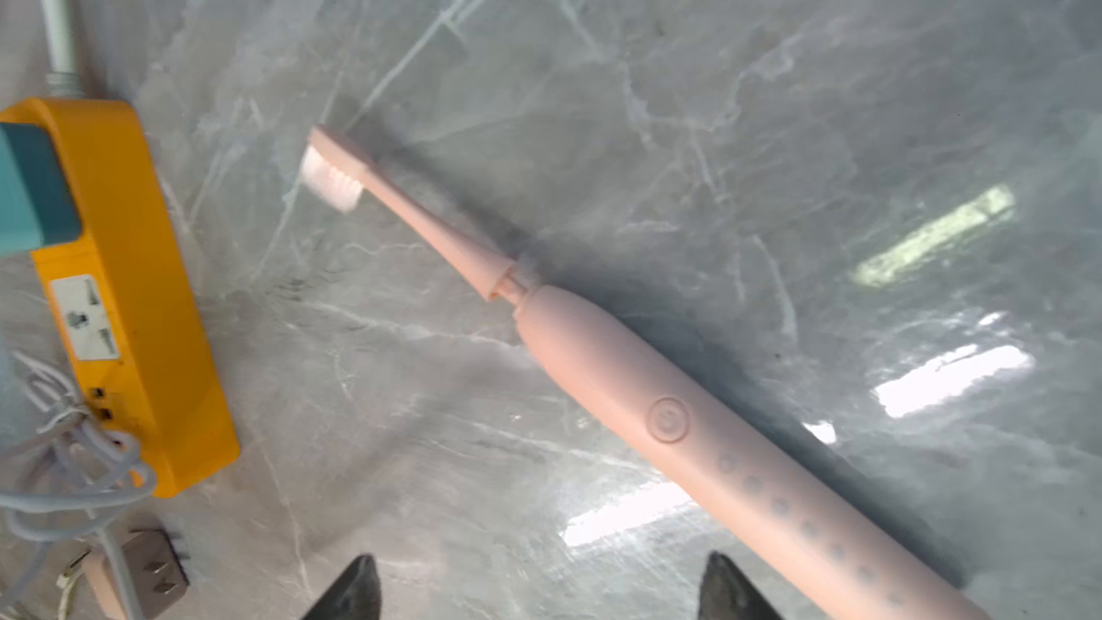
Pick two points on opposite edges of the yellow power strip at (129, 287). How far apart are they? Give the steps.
Physical size ≈ 5.8 cm
Edges: (50, 312), (185, 271)
Apparent size = √((185 − 50)² + (312 − 271)²) = 141 px
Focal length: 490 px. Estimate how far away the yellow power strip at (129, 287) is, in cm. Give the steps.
Depth = focal length × physical size / apparent size = 490 × 5.8 / 141 = 20.2 cm
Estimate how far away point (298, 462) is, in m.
0.223
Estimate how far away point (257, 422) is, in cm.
22.6
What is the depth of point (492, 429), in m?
0.175
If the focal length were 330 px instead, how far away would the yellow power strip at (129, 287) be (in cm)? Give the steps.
Depth = focal length × physical size / apparent size = 330 × 5.8 / 141 = 13.6 cm
